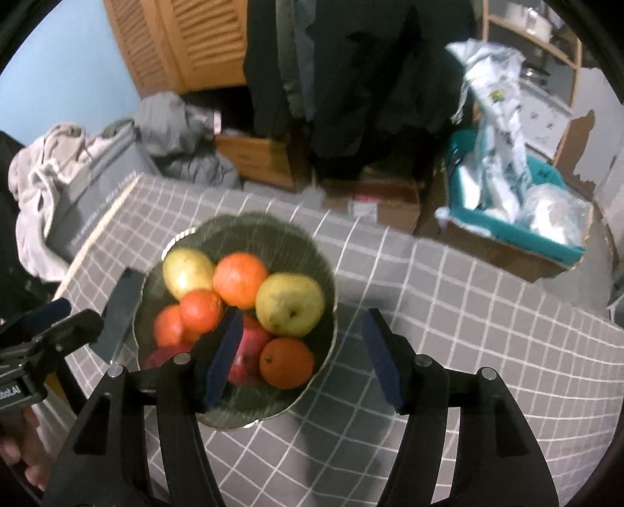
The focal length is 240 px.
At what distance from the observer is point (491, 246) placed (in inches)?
13.71

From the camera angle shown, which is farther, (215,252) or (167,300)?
(215,252)

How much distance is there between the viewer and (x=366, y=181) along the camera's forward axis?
68.4 centimetres

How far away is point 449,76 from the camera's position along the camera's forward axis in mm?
289

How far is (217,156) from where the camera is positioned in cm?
83.0

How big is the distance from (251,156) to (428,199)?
23.73 inches

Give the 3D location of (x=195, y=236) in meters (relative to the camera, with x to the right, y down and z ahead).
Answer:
(-0.140, -0.021, 0.295)

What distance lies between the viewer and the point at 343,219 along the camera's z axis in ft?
1.001

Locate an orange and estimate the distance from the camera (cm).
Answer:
[287, 363], 17.2 cm

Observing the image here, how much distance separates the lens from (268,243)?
31.0cm

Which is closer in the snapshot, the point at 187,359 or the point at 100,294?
the point at 187,359

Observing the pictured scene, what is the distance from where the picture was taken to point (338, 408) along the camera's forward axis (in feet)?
0.613

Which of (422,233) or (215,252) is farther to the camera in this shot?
(422,233)

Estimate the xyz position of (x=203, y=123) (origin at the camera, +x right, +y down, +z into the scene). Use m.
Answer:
(-0.339, -0.446, 0.696)

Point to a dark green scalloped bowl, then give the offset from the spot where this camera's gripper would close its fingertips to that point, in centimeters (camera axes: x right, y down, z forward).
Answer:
[257,230], offset (-6.0, -6.6, 18.9)

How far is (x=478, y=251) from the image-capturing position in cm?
37.6

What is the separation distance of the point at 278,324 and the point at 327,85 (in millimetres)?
395

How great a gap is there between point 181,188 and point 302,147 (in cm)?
48.1

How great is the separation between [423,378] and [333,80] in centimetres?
43.8
